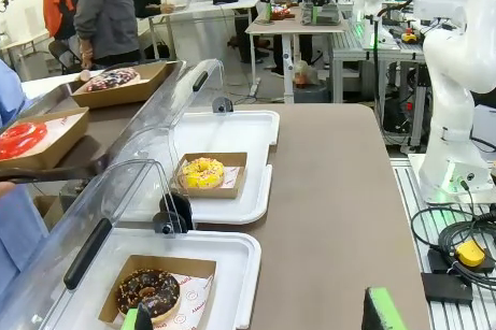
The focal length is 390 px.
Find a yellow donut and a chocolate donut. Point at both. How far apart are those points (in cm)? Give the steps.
Yellow donut: pixel (204, 173), depth ≈ 76.8 cm
Chocolate donut: pixel (154, 288), depth ≈ 54.2 cm
Gap in the image plane ≈ 18.6 cm
Depth gap = 76.8 - 54.2 = 22.6 cm
Distance = sqrt(gap in the image plane^2 + depth gap^2) = sqrt(18.6^2 + 22.6^2) = 29.3 cm
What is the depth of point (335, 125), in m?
0.96
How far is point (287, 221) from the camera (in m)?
0.68
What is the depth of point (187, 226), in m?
0.65
